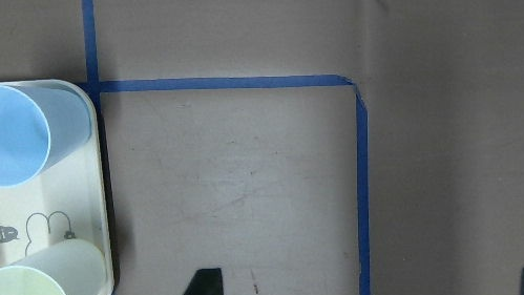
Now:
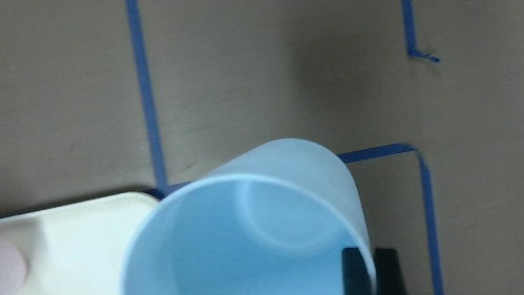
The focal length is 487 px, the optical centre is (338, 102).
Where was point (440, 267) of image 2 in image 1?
[365, 215]
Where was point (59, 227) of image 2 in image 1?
out of view
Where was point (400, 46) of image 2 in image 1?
out of view
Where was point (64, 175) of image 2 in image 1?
[1, 57]
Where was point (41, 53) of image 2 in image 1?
out of view
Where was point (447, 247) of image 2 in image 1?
[375, 195]
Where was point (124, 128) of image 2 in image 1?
[61, 18]
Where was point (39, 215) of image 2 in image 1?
out of view
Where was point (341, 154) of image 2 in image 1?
[273, 78]
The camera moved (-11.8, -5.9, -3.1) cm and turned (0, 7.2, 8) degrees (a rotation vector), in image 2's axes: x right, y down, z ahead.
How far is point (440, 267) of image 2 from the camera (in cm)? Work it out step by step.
In image 1: (365, 215)
Lens distortion: small
Without the rotation = (365, 215) rotated by (0, -7.2, -8) degrees = (319, 214)
Parallax in x = 319 − 440 = -121 px
Pixels from centre = 319 − 338 = -19 px
Depth = (focal length × move right − pixels from centre × move ahead) ÷ parallax = (487 × (-11.8) − (-19) × (-3.1)) ÷ (-121) = (-5746.6 − 58.9) ÷ (-121) = -5805.5 ÷ (-121) = 48.0 cm
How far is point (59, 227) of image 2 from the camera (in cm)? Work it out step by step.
In image 1: out of view, so can't triangulate
Depth by eye ≈ 42.3 cm
